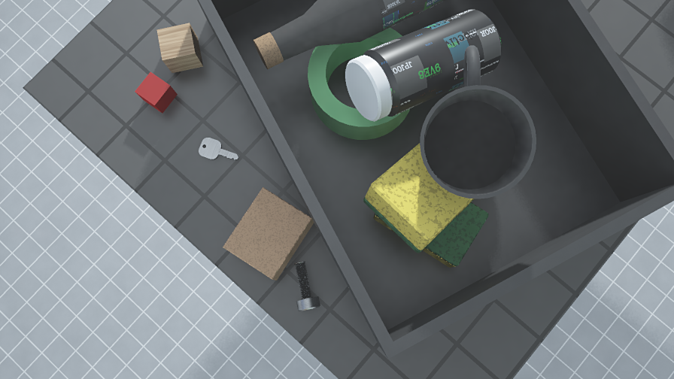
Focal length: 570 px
Ranking pixel (639, 107) and the bolt at (305, 290) by depth, the farther comes out as the bolt at (305, 290).
Measured from the camera, pixel (354, 173) is 60.3 cm away.
The distance from the camera to the cube at (180, 47) is 59.7 cm.
The camera is separated from pixel (369, 29) by 54.0 cm.
The straight-line distance between the block at (156, 92) and the bolt at (305, 290) is 25.7 cm.
Going straight from pixel (369, 29) to the cube at (180, 47) covers 20.3 cm.
Along the camera's viewing axis, the box at (268, 234) is 55.7 cm out.
